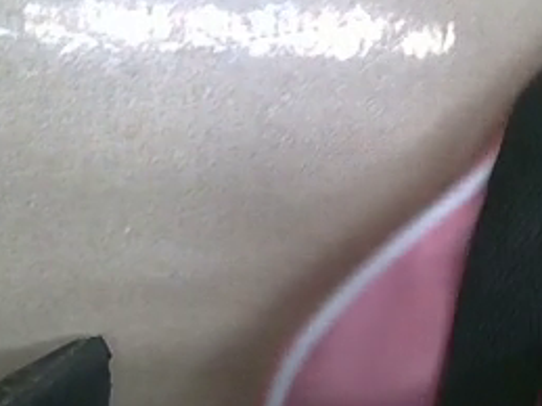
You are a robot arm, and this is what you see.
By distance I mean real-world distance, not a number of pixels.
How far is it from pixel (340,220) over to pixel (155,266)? 3.8 centimetres
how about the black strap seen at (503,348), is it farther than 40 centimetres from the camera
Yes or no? No
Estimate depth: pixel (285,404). 14.7 centimetres
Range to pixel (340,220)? 16.8 centimetres
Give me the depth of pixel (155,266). 15.7 centimetres
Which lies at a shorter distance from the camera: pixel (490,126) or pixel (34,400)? Pixel (34,400)
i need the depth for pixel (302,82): 16.4 centimetres
